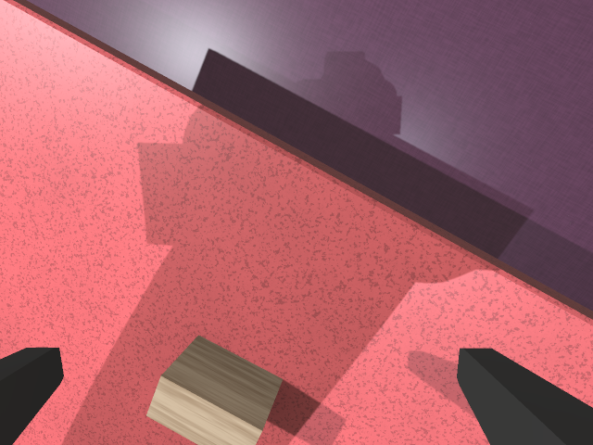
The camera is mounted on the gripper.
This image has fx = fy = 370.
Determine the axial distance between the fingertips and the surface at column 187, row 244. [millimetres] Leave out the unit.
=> 100
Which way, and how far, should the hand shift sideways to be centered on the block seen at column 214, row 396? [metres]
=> left by 0.028
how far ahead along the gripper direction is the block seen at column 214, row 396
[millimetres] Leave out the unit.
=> 64
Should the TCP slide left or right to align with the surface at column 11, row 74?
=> left
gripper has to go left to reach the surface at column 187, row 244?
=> yes
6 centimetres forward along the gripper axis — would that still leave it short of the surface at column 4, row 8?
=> yes
